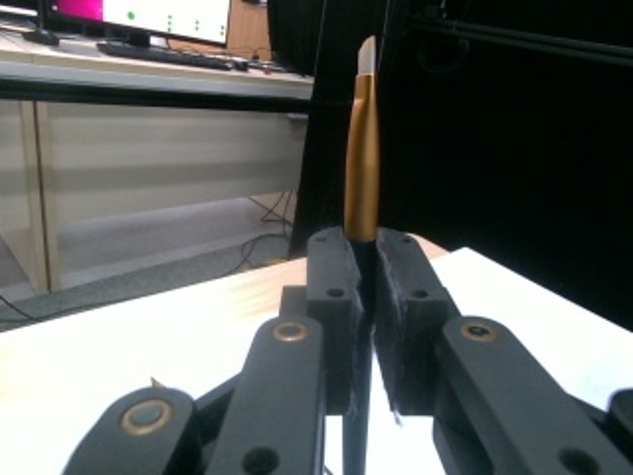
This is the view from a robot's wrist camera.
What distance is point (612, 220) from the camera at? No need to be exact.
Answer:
1.1m
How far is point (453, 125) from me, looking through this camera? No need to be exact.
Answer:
1.5m
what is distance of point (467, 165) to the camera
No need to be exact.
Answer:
1.4m
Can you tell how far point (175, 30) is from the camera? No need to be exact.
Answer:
1.6m
